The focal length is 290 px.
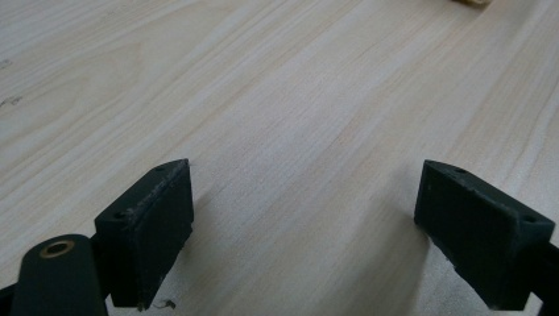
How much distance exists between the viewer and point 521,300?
0.210ft

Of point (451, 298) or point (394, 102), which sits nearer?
point (451, 298)

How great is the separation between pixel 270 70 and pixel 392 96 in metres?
0.058

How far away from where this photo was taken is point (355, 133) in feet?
0.402

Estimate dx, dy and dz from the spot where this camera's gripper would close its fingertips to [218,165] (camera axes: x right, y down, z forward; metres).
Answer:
(-0.034, -0.005, 0.002)

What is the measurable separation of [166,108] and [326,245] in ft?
0.296

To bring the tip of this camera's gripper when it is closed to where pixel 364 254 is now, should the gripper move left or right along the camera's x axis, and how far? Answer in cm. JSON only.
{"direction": "right", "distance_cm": 2.0}

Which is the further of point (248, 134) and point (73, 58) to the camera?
point (73, 58)

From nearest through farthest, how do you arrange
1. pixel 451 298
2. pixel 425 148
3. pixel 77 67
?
pixel 451 298 → pixel 425 148 → pixel 77 67

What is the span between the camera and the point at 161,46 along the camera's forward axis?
0.147 metres

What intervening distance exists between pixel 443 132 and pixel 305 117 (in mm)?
60

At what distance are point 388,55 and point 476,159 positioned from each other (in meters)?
0.064

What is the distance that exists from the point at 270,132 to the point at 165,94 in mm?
54

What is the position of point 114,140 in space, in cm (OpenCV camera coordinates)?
(-7.0, -0.8, 12.1)

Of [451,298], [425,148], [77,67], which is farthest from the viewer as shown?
[77,67]

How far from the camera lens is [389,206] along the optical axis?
0.354ft

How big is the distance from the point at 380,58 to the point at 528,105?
0.227 ft

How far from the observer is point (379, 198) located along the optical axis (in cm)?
10.9

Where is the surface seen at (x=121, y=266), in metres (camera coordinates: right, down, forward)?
(-0.035, 0.024, 0.062)

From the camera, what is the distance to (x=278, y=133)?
123 mm

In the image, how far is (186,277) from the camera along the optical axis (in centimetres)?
9.6

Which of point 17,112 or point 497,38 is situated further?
point 497,38

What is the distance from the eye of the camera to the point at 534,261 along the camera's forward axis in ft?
0.200

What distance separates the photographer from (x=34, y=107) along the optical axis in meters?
0.129

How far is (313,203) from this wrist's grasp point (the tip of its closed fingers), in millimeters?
11

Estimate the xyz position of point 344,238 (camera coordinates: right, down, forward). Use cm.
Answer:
(2.3, 2.9, 10.2)

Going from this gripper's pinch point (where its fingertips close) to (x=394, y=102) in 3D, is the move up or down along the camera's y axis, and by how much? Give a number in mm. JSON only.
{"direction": "up", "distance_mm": 33}
